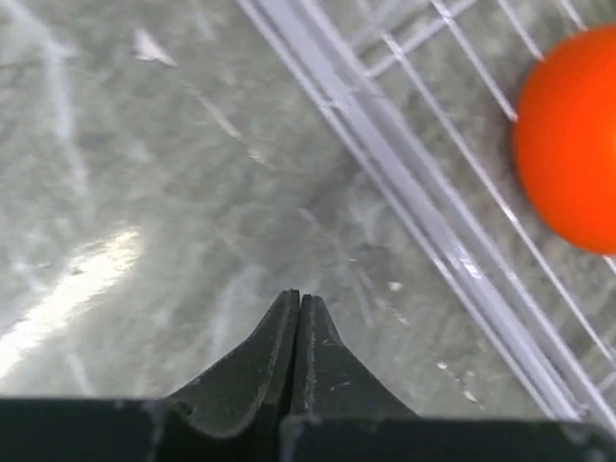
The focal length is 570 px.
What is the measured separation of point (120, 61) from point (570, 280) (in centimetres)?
25.1

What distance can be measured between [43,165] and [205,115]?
74 mm

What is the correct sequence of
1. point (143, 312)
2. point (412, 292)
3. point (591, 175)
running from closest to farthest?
1. point (591, 175)
2. point (143, 312)
3. point (412, 292)

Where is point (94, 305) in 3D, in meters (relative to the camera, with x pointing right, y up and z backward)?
(-0.095, -0.033, -0.256)

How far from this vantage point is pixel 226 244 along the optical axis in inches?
10.53

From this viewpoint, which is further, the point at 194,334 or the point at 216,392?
the point at 194,334

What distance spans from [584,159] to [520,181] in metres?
0.057

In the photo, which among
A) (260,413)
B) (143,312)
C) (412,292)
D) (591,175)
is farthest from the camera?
(412,292)

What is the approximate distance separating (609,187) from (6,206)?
0.848 ft

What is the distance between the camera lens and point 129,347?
25.8 centimetres

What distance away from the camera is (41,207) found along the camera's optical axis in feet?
0.828

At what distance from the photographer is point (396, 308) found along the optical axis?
283 mm

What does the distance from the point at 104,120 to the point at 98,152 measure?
15 mm

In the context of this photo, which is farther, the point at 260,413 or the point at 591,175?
the point at 591,175

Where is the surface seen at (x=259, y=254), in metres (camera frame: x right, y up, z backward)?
(-0.023, -0.011, -0.270)

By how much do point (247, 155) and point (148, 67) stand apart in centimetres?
5.9

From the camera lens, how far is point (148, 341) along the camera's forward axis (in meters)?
0.260

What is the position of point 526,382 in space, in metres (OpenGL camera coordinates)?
(0.115, -0.080, -0.296)

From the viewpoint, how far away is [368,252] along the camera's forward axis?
28.0 centimetres

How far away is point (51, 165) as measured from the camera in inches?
9.98

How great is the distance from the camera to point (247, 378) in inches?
3.52

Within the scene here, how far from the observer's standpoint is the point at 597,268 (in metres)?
0.305
